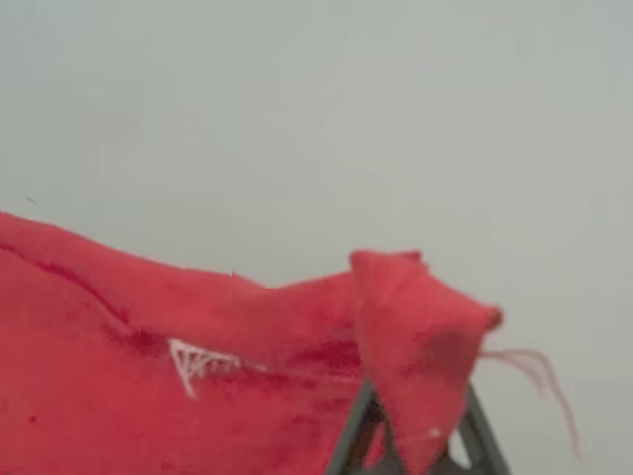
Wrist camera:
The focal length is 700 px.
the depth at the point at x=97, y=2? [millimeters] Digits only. 596
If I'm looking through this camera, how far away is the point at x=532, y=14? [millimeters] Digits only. 439
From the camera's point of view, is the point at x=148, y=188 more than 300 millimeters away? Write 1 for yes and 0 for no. 1
